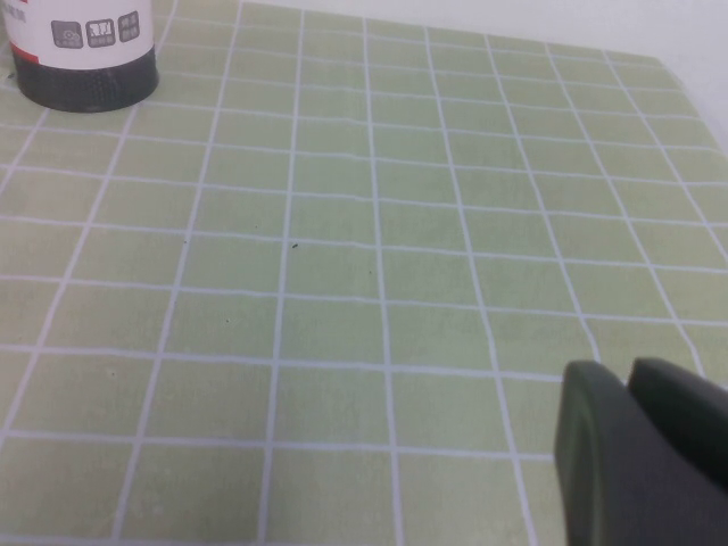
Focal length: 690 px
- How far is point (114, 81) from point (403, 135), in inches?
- 5.8 in
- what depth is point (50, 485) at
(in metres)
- 0.195 m
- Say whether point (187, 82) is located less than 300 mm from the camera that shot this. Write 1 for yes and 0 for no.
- 0
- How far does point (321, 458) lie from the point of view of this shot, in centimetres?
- 21.2 cm
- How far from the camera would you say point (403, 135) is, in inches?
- 14.6 in
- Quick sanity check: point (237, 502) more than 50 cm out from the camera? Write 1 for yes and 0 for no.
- 0
